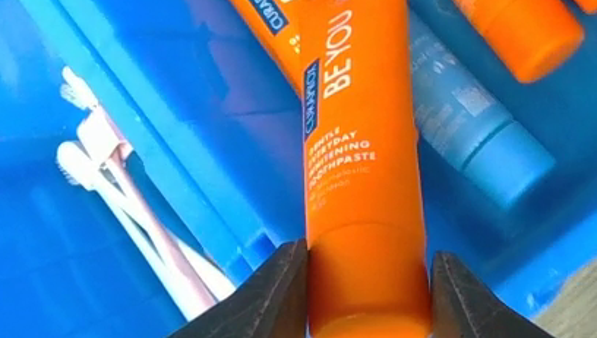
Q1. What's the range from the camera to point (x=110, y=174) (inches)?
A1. 13.5 inches

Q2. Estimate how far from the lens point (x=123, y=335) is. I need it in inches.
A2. 12.6 inches

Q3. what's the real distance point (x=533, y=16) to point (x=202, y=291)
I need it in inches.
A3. 7.9 inches

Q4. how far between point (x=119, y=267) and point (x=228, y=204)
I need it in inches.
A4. 6.9 inches

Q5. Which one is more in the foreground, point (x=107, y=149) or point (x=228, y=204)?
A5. point (x=228, y=204)

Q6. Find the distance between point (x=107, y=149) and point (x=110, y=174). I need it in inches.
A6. 0.7 inches

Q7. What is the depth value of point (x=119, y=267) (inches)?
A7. 13.6 inches

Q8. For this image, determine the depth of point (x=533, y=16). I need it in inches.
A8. 8.2 inches

